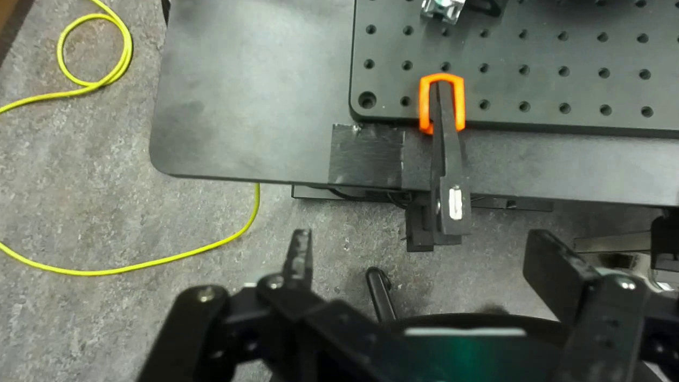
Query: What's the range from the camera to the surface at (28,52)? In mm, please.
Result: approximately 1100mm
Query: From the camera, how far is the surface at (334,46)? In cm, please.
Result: approximately 27.9cm
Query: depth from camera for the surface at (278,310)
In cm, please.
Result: approximately 10.3cm
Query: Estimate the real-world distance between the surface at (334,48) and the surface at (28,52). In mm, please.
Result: approximately 1223mm
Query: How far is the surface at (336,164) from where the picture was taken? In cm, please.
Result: approximately 26.9cm
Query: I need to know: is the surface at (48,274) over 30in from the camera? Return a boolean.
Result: true
